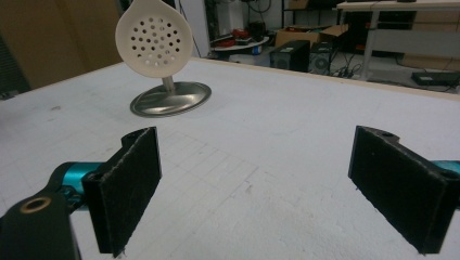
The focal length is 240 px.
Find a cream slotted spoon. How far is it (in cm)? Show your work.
Position in the image: (154, 40)
Opposite edges: (127, 63), (191, 49)
Size in pixels = √((191 - 127)² + (63 - 49)²) = 66 px
Actual size ≈ 10.1 cm
Depth = focal length · actual size / size in pixels = 240 · 10.1 / 66 = 36.7 cm
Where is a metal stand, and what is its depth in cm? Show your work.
Position in the image: (173, 98)
Opposite edges: (131, 106), (207, 86)
Size in pixels = √((207 - 131)² + (106 - 86)²) = 79 px
Actual size ≈ 14.3 cm
Depth = focal length · actual size / size in pixels = 240 · 14.3 / 79 = 43.4 cm
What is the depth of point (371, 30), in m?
1.659
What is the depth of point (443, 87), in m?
1.663
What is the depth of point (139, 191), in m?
0.081
